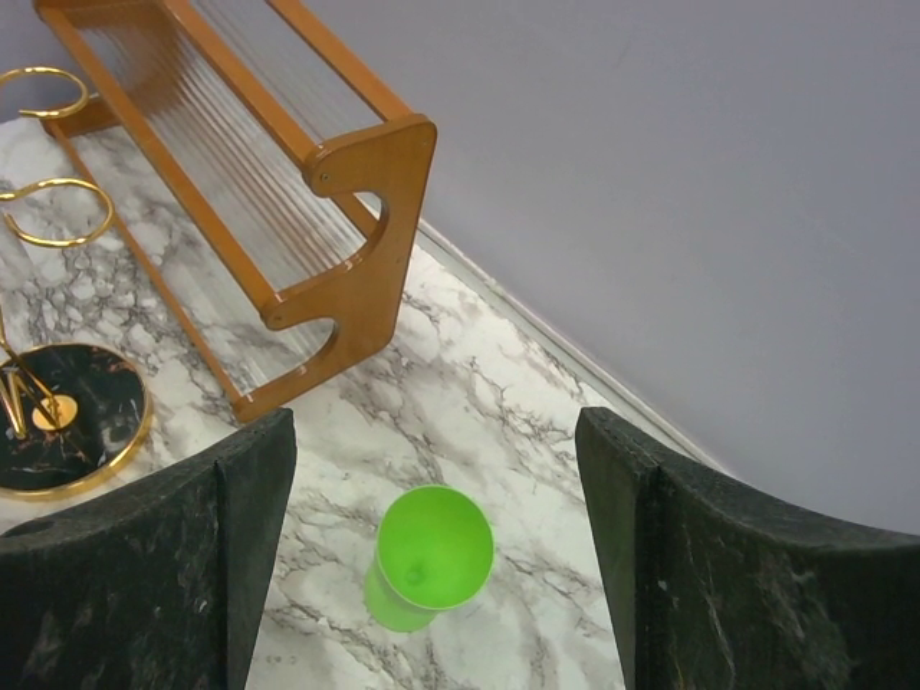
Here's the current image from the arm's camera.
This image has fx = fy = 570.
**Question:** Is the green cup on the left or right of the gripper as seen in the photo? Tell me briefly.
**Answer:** That's left.

